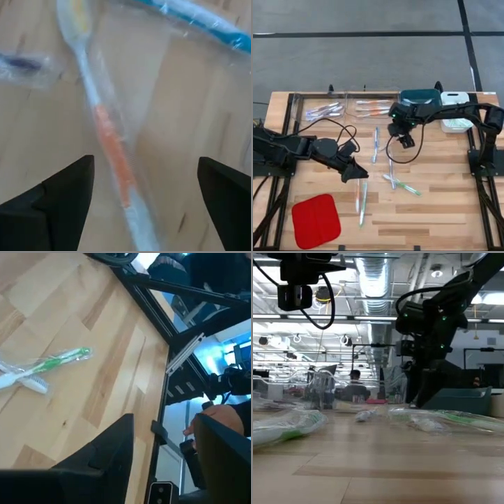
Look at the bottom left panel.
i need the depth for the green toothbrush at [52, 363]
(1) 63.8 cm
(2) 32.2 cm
(2)
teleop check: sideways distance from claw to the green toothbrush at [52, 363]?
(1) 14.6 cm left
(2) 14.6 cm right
(1)
